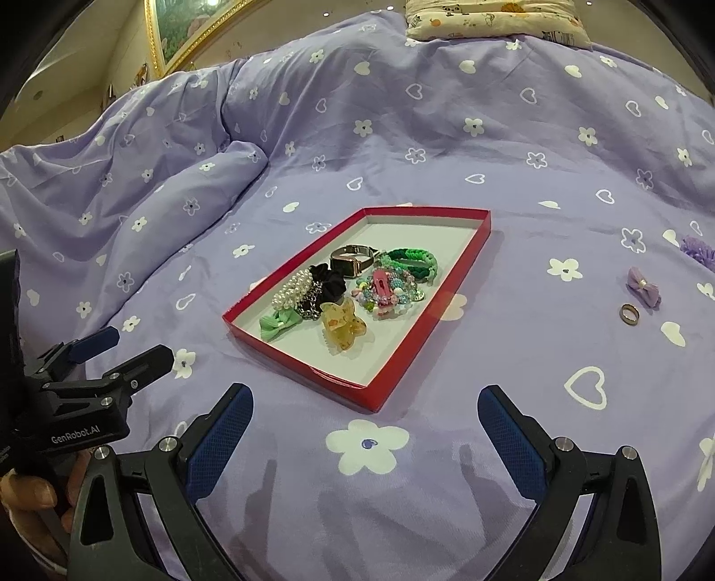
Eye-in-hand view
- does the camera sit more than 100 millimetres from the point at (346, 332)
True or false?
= true
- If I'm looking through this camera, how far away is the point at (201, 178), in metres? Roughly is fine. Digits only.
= 0.57
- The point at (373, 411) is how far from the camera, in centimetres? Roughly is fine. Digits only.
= 17
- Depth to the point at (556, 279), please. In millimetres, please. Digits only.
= 229
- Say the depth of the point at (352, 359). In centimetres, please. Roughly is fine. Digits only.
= 22
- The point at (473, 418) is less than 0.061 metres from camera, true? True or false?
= false
